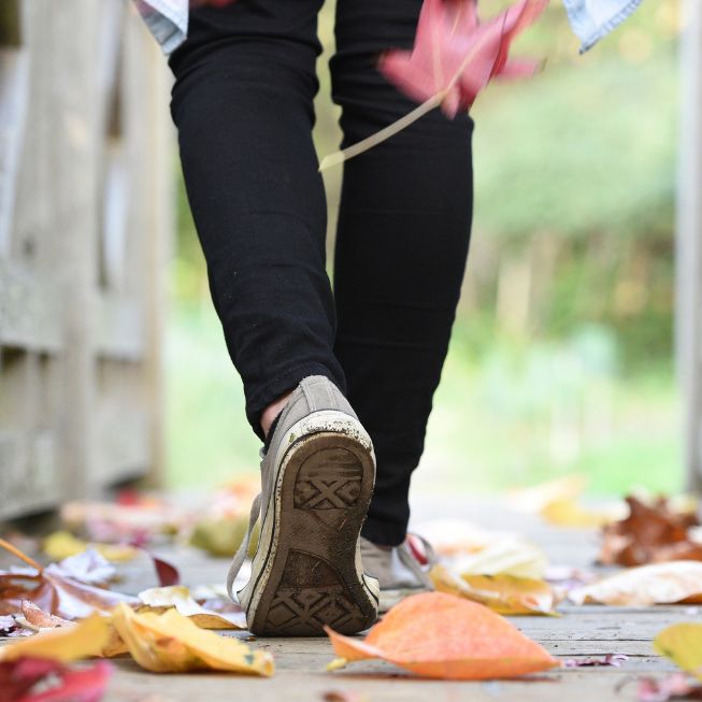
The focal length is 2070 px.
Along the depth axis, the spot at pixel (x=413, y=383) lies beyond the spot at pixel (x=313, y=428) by one foot.
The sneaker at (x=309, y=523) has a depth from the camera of five feet.
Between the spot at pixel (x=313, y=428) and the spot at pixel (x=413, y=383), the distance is one foot.
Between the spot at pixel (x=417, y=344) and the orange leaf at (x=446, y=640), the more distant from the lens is the spot at pixel (x=417, y=344).
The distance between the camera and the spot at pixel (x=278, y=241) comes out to five feet.
